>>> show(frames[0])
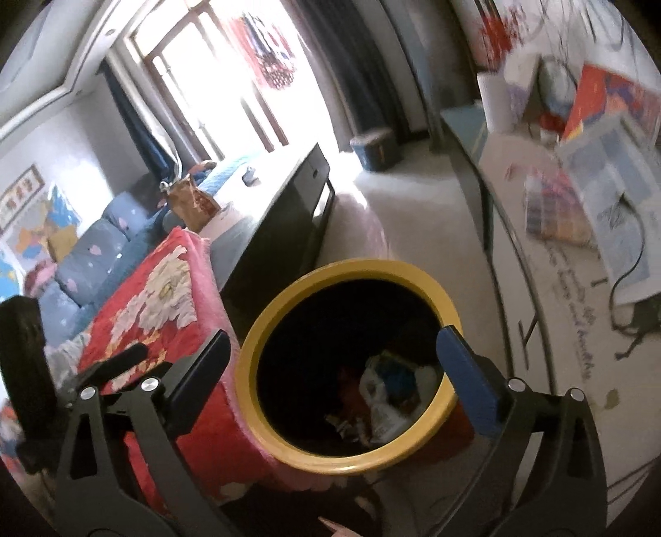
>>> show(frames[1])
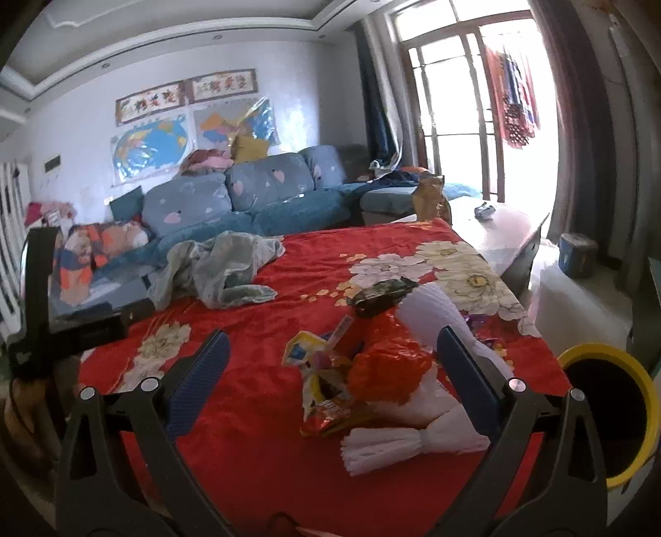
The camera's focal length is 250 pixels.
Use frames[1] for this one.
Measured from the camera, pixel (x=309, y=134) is 10 ft away.
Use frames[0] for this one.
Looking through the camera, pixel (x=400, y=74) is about 5 ft away.
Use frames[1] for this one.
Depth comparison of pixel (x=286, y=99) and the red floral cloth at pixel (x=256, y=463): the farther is pixel (x=286, y=99).
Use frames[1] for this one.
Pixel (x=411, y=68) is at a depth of 7 ft.
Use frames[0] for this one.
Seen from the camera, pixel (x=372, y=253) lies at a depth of 4 ft.
